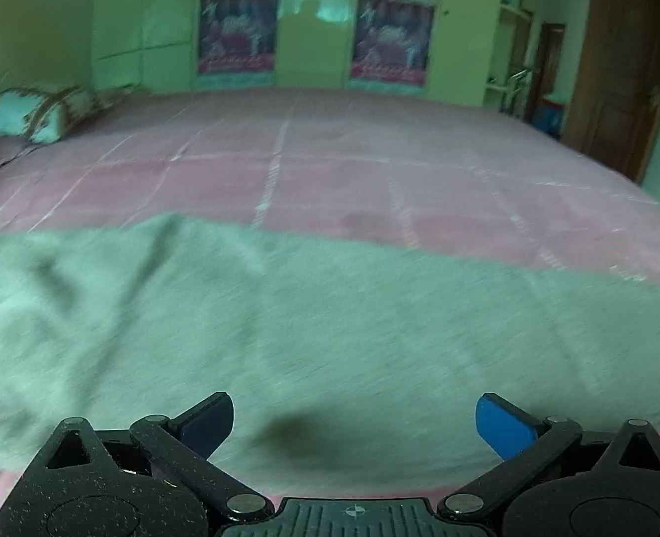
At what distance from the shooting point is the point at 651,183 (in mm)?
1734

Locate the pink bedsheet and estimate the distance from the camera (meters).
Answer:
[405, 161], 0.505 meters

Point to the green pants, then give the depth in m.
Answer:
(335, 320), 0.223 m

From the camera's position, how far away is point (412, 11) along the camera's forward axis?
4.961 feet

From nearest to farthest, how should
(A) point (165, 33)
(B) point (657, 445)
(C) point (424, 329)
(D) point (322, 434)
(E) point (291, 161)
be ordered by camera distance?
(B) point (657, 445)
(D) point (322, 434)
(C) point (424, 329)
(E) point (291, 161)
(A) point (165, 33)

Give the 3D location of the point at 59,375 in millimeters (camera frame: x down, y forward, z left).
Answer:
(56, 171, 160)

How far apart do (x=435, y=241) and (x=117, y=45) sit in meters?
1.99

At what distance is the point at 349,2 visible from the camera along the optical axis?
1479mm

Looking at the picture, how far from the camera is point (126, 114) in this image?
86.2 cm

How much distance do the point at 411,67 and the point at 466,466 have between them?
1.93m

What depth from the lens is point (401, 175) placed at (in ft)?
1.50

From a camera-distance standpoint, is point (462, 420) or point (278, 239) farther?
point (278, 239)

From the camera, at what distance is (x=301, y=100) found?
3.097 feet

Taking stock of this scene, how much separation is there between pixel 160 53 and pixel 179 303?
185.5 centimetres

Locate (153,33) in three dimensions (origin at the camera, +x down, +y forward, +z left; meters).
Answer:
(-1.185, 1.449, 0.885)

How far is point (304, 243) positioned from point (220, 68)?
1.72 metres

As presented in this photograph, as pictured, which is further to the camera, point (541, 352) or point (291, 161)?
point (291, 161)

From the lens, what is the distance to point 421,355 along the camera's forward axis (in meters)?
0.20

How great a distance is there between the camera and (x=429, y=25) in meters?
1.55
